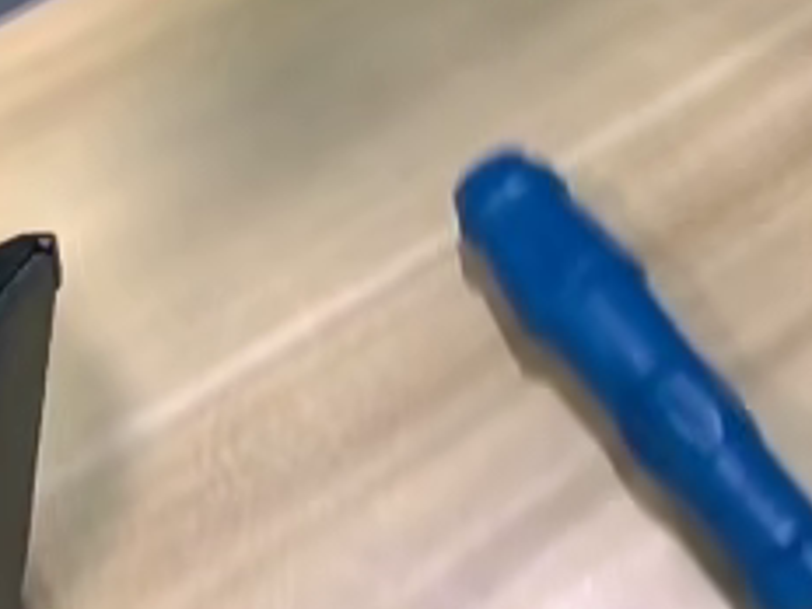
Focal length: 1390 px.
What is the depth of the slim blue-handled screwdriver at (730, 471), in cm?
21.4
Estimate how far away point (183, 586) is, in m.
0.218
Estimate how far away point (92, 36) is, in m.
0.284
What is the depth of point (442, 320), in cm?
24.1
